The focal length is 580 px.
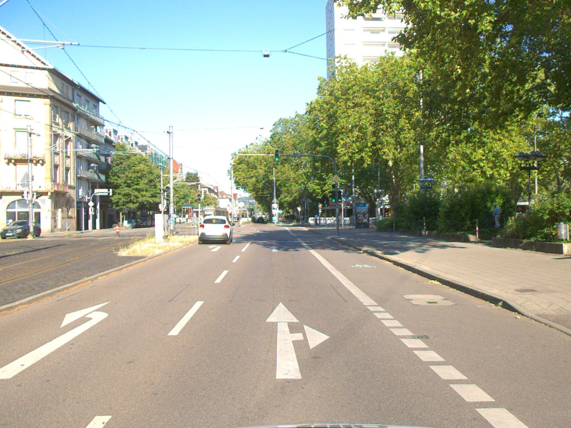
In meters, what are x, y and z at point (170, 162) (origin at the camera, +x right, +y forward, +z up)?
(-8.21, 41.48, 3.51)

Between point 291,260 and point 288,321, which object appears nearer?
point 288,321

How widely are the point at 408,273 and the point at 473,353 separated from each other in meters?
10.1

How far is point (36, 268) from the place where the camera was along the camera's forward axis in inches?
687

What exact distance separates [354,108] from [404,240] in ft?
87.4

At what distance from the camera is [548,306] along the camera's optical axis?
9639 mm

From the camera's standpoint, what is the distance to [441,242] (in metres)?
28.3

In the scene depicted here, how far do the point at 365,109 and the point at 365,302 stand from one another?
1719 inches

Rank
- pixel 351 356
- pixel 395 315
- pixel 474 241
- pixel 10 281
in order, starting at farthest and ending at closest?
pixel 474 241 → pixel 10 281 → pixel 395 315 → pixel 351 356

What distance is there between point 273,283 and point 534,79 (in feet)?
65.5

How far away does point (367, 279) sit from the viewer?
15.3m

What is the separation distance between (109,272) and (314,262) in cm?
773

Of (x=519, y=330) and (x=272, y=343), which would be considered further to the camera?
(x=519, y=330)

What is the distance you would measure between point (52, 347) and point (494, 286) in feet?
29.3

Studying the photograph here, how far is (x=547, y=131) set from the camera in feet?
238

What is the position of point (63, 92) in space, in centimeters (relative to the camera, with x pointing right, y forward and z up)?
(-2833, 7498, 1477)

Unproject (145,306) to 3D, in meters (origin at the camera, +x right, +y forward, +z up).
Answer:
(-2.49, 10.44, -1.58)

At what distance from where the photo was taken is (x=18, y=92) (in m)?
67.3

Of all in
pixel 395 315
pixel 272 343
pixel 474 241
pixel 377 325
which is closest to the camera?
pixel 272 343

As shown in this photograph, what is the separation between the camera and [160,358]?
6573 mm

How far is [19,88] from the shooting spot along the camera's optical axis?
68400mm

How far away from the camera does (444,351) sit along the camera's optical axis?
694 centimetres

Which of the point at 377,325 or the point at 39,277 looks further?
the point at 39,277
